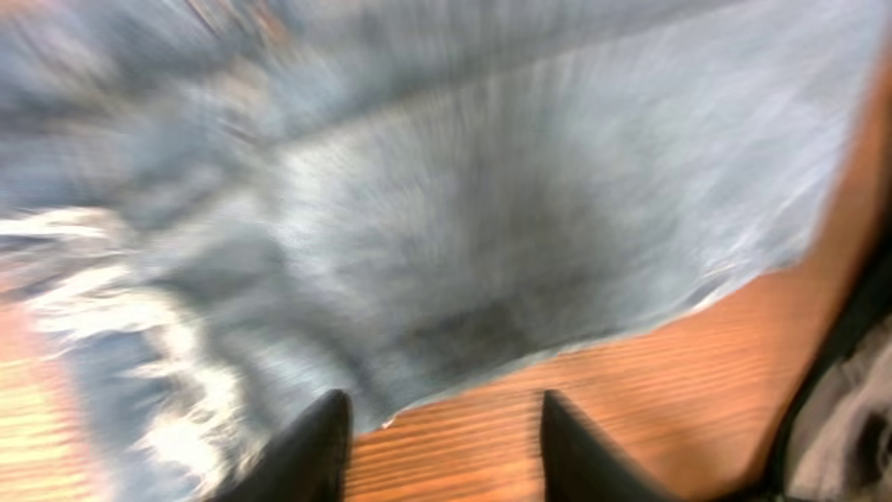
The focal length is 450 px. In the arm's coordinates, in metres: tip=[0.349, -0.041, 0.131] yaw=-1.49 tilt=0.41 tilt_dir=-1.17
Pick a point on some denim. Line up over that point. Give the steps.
Denim: pixel (372, 197)
Spot straight below the gripper: (334, 232)
Offset right in the picture: about 0.019 m
Offset up in the picture: about 0.015 m
Picture right, in the arm's axes = (cos(yaw), sin(yaw)) = (cos(-1.49), sin(-1.49)) = (0.081, -0.997)
Picture up, in the arm's axes = (-sin(yaw), cos(yaw)) = (0.997, 0.081)
Move = offset right * picture right + offset up * picture up = 0.019 * (0.081, -0.997) + 0.015 * (0.997, 0.081) = (0.016, -0.018) m
New position = tip + move = (0.349, -0.041) + (0.016, -0.018) = (0.365, -0.059) m
Length of the move = sqrt(0.016^2 + (-0.018)^2) = 0.024 m
Lined up already (within 0.02 m)? 0.024 >= 0.02, so no
